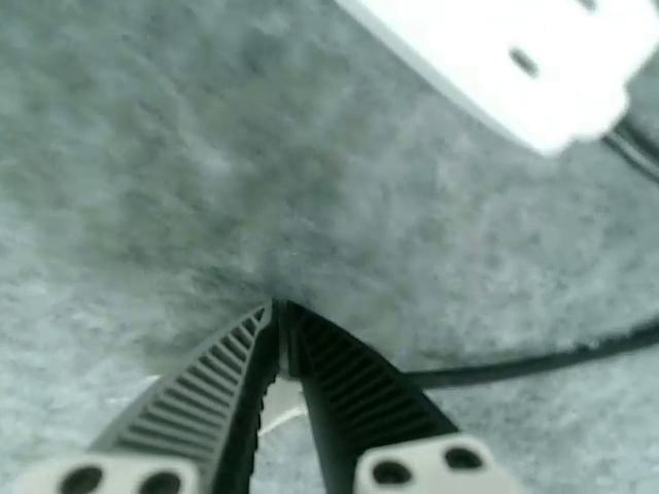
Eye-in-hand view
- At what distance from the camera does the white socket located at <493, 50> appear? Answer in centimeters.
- Close to 7.3 cm.
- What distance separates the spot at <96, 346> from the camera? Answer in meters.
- Roughly 0.119 m.
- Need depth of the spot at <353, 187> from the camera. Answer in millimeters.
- Close to 105 mm.
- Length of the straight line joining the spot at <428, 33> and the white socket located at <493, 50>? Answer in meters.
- Roughly 0.011 m.
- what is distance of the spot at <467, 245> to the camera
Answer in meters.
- Around 0.114 m.
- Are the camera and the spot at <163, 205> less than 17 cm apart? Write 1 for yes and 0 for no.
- 1
